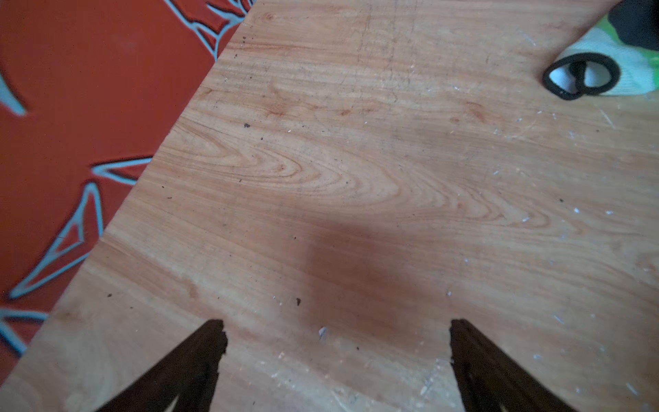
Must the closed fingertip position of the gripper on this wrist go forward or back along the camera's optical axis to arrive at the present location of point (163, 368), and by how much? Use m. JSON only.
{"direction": "back", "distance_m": 0.027}

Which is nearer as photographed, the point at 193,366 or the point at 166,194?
the point at 193,366

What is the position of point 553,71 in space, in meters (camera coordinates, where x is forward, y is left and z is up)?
(0.189, -0.182, 0.100)

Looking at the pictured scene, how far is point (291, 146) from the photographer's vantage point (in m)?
0.216

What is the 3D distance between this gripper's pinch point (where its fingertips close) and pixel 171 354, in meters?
0.056

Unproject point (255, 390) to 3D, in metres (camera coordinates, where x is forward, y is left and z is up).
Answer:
(0.148, 0.049, -0.114)

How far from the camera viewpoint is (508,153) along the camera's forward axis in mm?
181

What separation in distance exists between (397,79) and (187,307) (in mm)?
261

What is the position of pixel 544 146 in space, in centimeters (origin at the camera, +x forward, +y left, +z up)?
(17.9, -16.5, 4.0)

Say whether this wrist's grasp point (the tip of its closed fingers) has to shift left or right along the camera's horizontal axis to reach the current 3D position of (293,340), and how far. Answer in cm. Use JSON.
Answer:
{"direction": "left", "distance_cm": 2.6}

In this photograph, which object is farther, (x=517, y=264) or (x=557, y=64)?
(x=557, y=64)

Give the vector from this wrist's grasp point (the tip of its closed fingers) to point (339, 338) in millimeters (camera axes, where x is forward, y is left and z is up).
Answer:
(57, -5, -34)

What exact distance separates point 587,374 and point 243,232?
9.17 inches

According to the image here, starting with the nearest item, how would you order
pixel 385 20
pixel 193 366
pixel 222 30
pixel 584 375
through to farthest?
pixel 193 366 < pixel 584 375 < pixel 385 20 < pixel 222 30

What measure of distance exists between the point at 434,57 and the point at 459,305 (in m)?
0.214

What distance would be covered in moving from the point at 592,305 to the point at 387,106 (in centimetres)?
19.2

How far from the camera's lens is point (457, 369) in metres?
0.086

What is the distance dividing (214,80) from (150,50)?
0.061 metres

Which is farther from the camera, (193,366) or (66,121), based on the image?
(66,121)

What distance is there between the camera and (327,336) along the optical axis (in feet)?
0.503

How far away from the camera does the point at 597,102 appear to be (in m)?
0.185

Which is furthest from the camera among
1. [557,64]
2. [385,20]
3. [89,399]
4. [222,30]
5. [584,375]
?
[222,30]

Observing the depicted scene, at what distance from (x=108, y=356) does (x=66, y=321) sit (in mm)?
55

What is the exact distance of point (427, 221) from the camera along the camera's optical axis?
0.561ft

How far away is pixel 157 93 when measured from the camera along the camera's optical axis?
9.98 inches

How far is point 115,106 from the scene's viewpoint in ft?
0.739

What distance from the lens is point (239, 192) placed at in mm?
207
